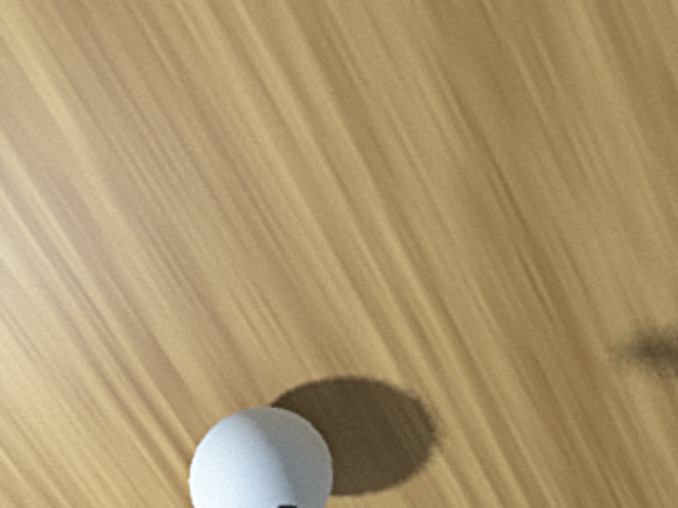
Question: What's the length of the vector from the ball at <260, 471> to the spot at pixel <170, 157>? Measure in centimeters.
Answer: 9.0

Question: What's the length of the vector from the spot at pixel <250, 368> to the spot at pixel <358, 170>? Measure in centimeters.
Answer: 6.9

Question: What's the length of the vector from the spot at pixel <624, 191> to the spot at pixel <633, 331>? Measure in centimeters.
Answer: 4.0

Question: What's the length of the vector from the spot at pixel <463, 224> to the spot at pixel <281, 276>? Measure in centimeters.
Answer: 5.5

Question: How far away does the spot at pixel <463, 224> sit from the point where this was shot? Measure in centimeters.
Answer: 19.6

